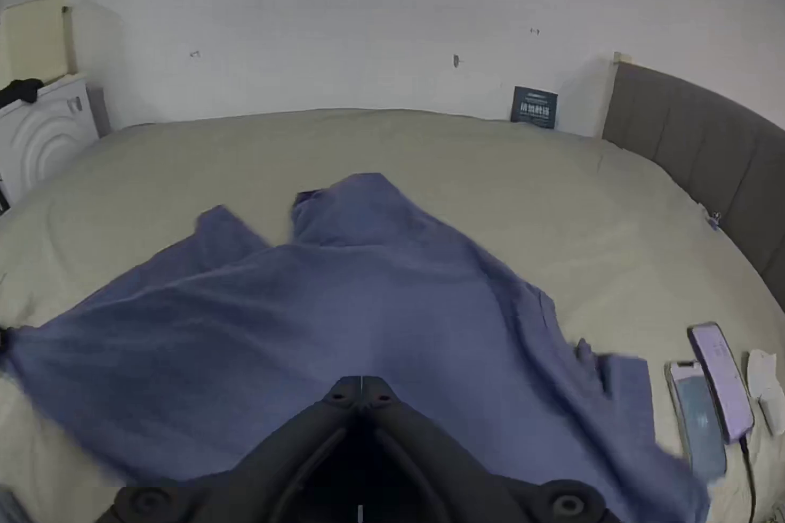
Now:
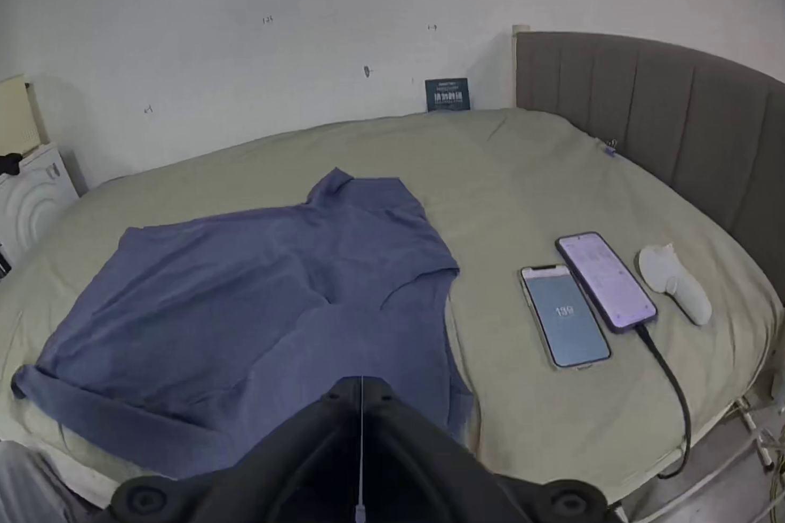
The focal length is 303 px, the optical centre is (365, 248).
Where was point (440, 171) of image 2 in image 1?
[564, 207]
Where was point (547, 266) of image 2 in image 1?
[686, 363]
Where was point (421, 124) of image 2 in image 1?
[511, 137]
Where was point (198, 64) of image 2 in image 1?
[262, 13]
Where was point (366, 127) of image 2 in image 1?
[452, 125]
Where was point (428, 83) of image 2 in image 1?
[517, 91]
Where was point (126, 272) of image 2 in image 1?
[139, 262]
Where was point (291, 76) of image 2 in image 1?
[369, 48]
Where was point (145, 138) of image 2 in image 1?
[184, 85]
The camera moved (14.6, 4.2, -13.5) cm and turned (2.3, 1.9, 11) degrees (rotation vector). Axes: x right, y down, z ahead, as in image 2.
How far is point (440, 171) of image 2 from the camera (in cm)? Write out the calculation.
Match in image 1: (564, 207)
Lens distortion: too large to triangulate
Depth ≈ 57.3 cm
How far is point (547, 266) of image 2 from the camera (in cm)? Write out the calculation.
Match in image 1: (686, 363)
Lens distortion: too large to triangulate
Depth ≈ 33.7 cm
